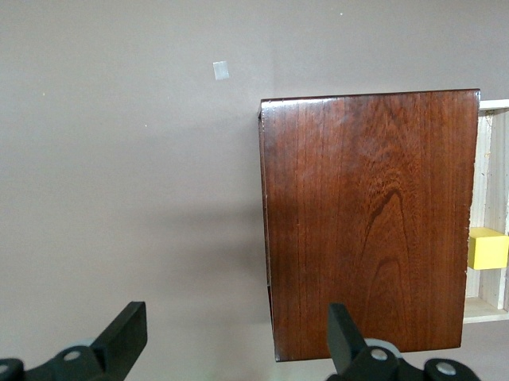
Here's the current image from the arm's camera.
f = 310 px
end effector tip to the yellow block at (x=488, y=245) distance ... 16.6in
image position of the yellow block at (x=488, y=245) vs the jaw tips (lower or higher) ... higher
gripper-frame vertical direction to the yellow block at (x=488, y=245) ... down
